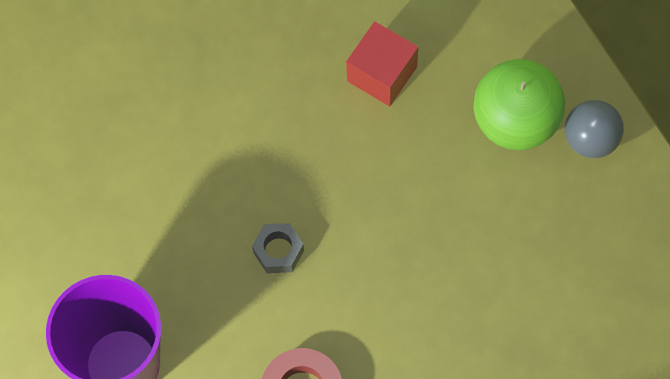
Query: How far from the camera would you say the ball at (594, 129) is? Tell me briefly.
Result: 1.33 metres, roughly.
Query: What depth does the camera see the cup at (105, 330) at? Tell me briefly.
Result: About 1.31 metres.
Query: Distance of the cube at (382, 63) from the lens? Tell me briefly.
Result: The camera is 1.35 metres from the cube at (382, 63).
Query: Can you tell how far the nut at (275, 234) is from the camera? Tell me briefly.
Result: Around 1.34 metres.
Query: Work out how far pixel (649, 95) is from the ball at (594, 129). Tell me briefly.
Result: About 0.79 metres, straight-line.
